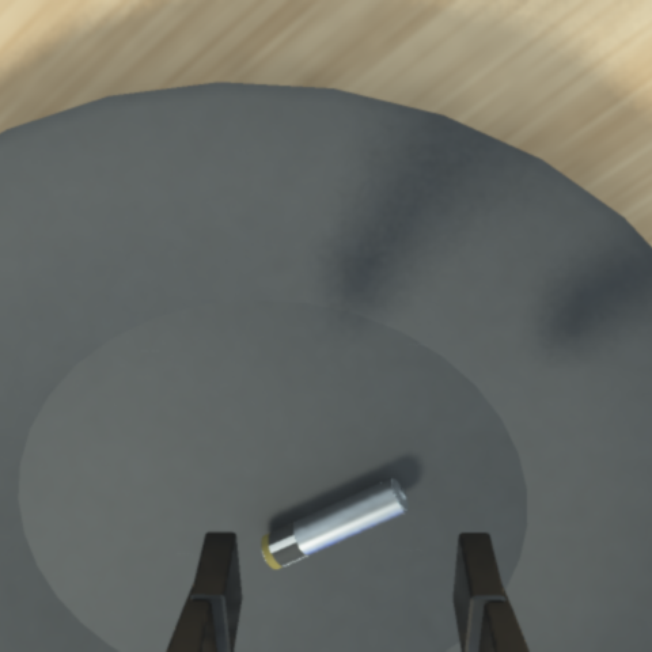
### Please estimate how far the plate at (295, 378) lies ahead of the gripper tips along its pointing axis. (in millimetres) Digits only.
53

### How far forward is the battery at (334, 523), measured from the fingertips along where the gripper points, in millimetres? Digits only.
43

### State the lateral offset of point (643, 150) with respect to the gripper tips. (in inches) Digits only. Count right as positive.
+2.7

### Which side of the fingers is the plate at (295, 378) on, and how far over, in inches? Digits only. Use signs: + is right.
-0.6

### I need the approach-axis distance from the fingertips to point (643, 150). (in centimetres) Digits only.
5.8

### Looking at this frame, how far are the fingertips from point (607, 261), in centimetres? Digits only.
8.9

